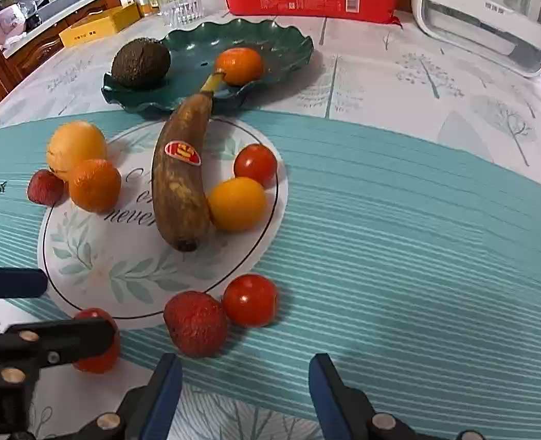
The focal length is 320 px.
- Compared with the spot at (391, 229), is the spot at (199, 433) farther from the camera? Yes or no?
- no
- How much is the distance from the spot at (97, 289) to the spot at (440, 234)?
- 22.8 centimetres
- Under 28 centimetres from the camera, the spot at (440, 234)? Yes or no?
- yes
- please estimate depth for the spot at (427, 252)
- 18.1 centimetres
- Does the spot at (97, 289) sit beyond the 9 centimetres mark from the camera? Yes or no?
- yes
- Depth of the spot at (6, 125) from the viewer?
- 36.4 centimetres
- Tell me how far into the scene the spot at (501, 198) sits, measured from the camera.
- 20.7 centimetres
